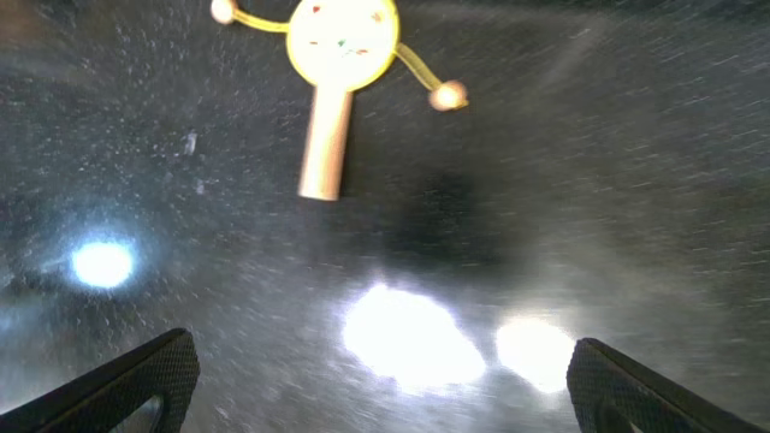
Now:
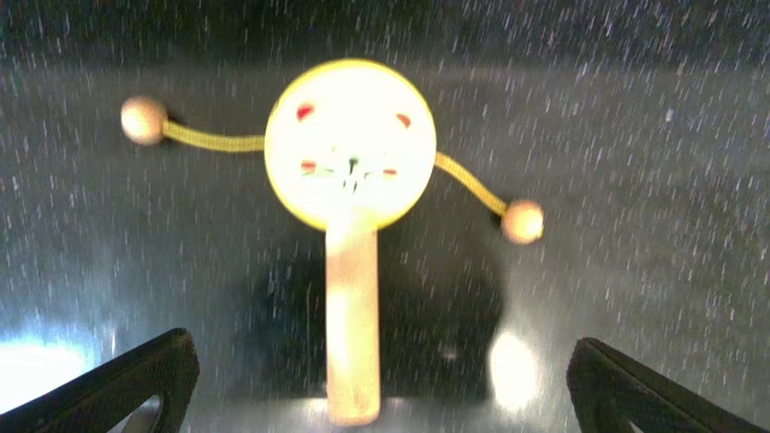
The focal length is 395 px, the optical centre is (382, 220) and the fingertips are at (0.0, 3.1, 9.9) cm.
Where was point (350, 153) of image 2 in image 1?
[340, 38]
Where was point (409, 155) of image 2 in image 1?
[376, 41]
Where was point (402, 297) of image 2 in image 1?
[365, 138]
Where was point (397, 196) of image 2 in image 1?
[364, 67]
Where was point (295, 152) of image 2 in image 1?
[307, 34]
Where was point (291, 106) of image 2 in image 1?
[309, 3]
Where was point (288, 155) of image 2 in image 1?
[302, 35]
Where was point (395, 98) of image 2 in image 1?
[372, 3]
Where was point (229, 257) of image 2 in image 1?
[264, 102]
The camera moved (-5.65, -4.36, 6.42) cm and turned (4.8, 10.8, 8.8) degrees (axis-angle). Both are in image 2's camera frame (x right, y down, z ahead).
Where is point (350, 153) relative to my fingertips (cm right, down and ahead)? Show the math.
In image 1: (340, 38)
Lens distortion: small
Corrected for the turn = (340, 38) rotated by (-4.8, -10.8, -8.8) degrees = (240, 84)
Shift in x = 240 − 350 = -110 px
Pixels from centre = 240 − 382 = -142 px
Depth = (focal length × move right − pixels from centre × move ahead) ÷ shift = (395 × (-5.65) − (-142) × 6.42) ÷ (-110) = (-2231.75 − (-911.64)) ÷ (-110) = -1320.11 ÷ (-110) = 12.0 cm
Right of the camera = (x − centre x) × depth ÷ focal length = (350 − 382) × 12.0 ÷ 395 = -1.0 cm
Down from the camera = (y − centre y) × depth ÷ focal length = (153 − 220) × 12.0 ÷ 395 = -2.0 cm
From the fingertips = (right, down, depth) − fingertips = (-1.0, -2.0, 12.0) − (0.0, 3.1, 9.9) = (-1.0, -5.1, 2.1) cm
Between the fingers? no
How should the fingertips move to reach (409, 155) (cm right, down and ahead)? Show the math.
In image 1: (376, 41)
Lens distortion: small
Corrected for the turn = (376, 41) rotated by (-4.8, -10.8, -8.8) degrees = (277, 84)
Shift in x = 277 − 409 = -132 px
Pixels from centre = 277 − 382 = -105 px
Depth = (focal length × move right − pixels from centre × move ahead) ÷ shift = (395 × (-5.65) − (-105) × 6.42) ÷ (-132) = (-2231.75 − (-674.1)) ÷ (-132) = -1557.65 ÷ (-132) = 11.8 cm
Right of the camera = (x − centre x) × depth ÷ focal length = (409 − 382) × 11.8 ÷ 395 = 0.8 cm
Down from the camera = (y − centre y) × depth ÷ focal length = (155 − 220) × 11.8 ÷ 395 = -1.9 cm
From the fingertips = (right, down, depth) − fingertips = (0.8, -1.9, 11.8) − (0.0, 3.1, 9.9) = (0.8, -5.0, 1.9) cm
Between the fingers? no
